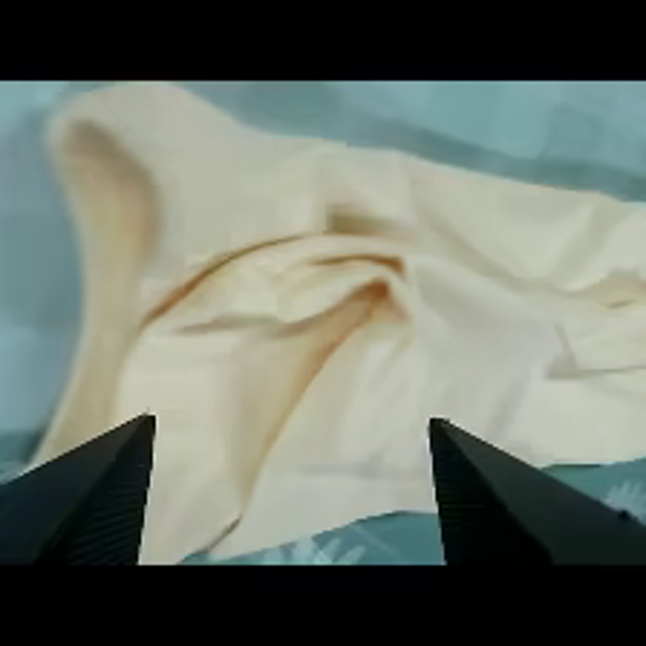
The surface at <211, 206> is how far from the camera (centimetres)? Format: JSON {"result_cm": 23.6}
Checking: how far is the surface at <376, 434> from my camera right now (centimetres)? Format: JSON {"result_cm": 34.1}
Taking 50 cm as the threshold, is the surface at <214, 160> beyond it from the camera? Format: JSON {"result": false}
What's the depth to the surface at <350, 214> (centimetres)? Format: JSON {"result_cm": 27.1}
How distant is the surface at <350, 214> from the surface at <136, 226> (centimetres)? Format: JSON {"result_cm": 8.6}
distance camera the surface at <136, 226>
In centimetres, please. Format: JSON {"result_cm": 22.5}
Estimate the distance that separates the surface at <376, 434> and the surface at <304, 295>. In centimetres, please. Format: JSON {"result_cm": 9.7}
